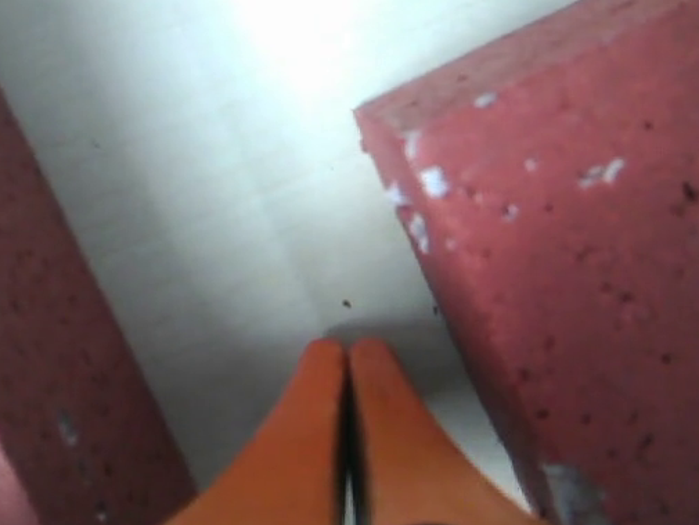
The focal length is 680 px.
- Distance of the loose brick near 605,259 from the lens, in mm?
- 83 mm
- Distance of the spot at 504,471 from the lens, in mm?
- 139 mm
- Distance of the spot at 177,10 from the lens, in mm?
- 110 mm
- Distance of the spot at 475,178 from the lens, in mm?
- 79 mm
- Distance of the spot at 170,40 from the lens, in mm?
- 111 mm
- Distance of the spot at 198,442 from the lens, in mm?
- 129 mm
